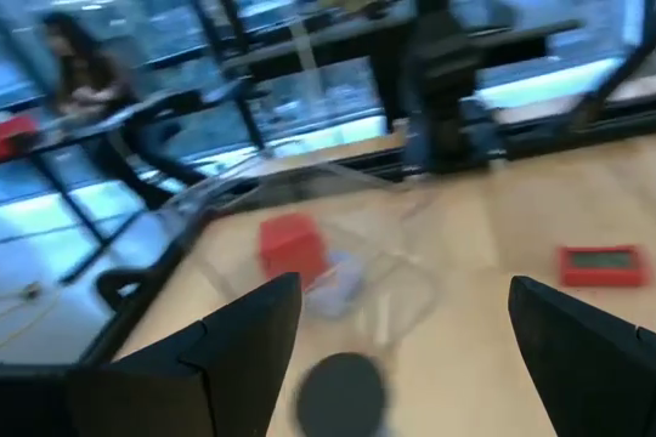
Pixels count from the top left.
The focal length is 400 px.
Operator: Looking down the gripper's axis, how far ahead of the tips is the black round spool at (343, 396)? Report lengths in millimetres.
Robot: 42 millimetres.
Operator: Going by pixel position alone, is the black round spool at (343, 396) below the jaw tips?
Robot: Yes.
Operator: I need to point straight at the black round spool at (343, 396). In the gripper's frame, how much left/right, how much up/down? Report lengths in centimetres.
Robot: 2.1 centimetres left, then 7.7 centimetres down.
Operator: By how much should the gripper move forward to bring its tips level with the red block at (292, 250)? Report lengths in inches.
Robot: 8.0 inches.
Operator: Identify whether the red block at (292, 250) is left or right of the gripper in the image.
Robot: Left.
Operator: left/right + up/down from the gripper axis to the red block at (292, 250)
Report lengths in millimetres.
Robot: 73 millimetres left, then 78 millimetres down.
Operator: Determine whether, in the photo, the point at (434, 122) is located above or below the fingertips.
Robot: Above.
